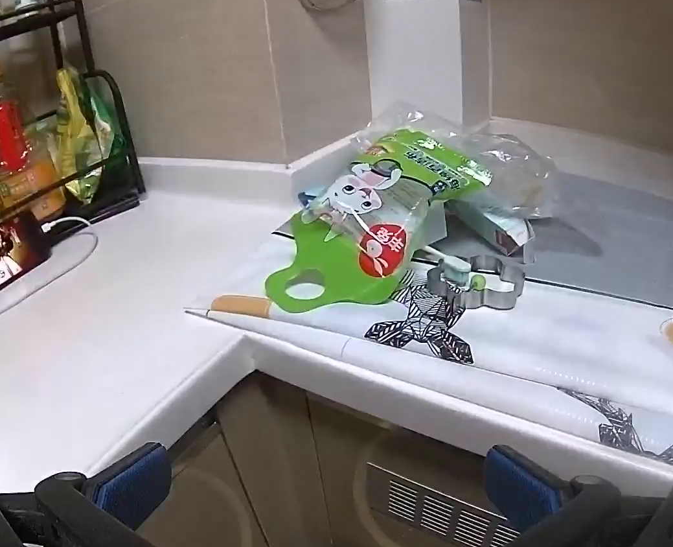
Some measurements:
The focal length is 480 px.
camera depth of the spot at (360, 461) (mm): 440
camera depth of the spot at (392, 413) (mm): 344
camera depth of the spot at (11, 325) (mm): 468
camera depth of the spot at (30, 10) (mm): 553
